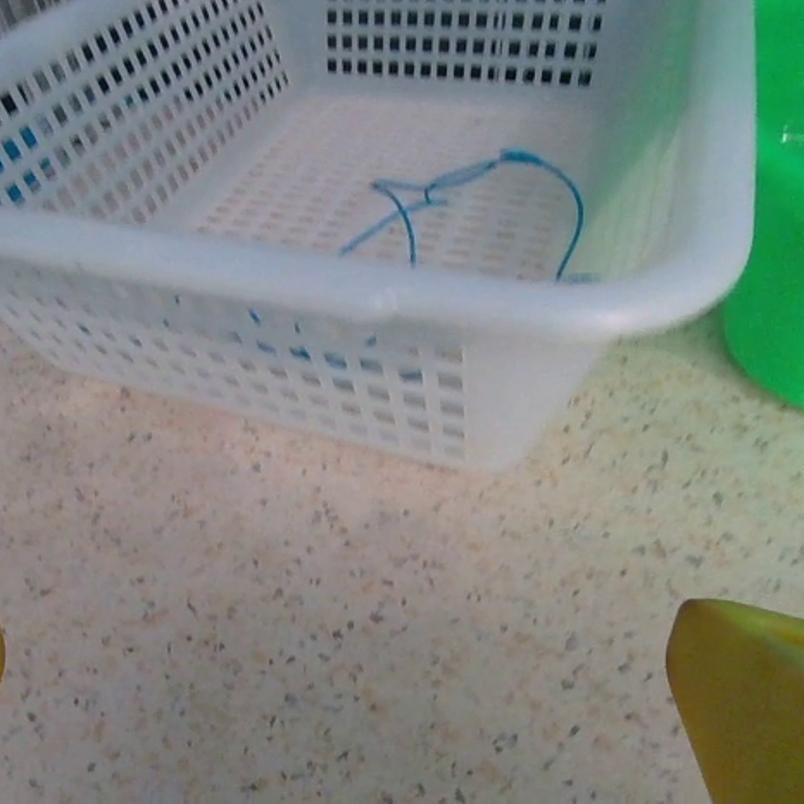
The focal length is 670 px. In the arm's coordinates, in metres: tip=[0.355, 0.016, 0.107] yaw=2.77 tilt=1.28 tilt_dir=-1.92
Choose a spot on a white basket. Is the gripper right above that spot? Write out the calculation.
White basket: at (285, 294)
Spot straight below the gripper: below the image
Gap right in the image ≈ -0.008 m
Gap up in the image ≈ 0.065 m
Image right, in the arm's axes = (cos(yaw), sin(yaw)) = (cos(2.77), sin(2.77)) = (-0.932, 0.363)
Image up, in the arm's axes = (-sin(yaw), cos(yaw)) = (-0.363, -0.932)
Move = gap right × image right + gap up × image up = -0.008 × (-0.932, 0.363) + 0.065 × (-0.363, -0.932) = (-0.016, -0.063) m
Goal = tip + move = (0.355, 0.016) + (-0.016, -0.063) = (0.339, -0.047) m
Length of the move = √((-0.016)² + (-0.063)²) = 0.065 m
Lined up (within 0.02 m)? 0.065 ≥ 0.02, so no
